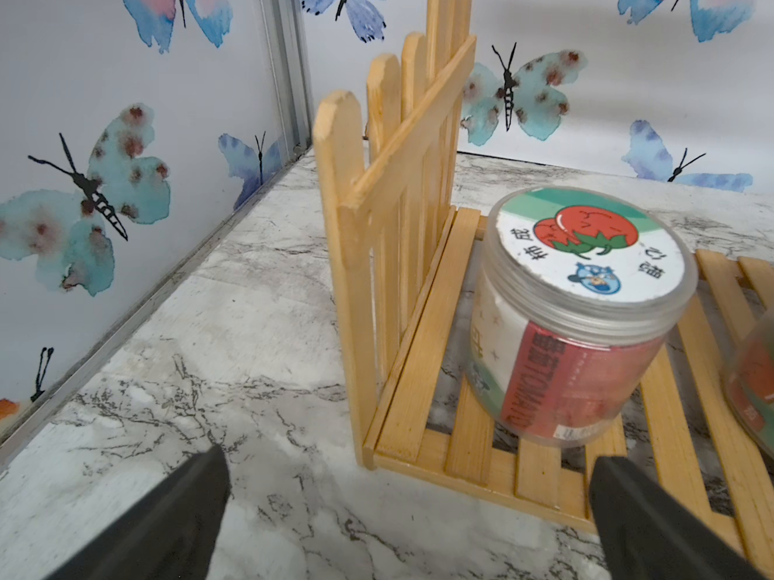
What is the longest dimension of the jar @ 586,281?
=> ~0.112 m
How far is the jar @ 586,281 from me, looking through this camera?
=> ~0.143 m
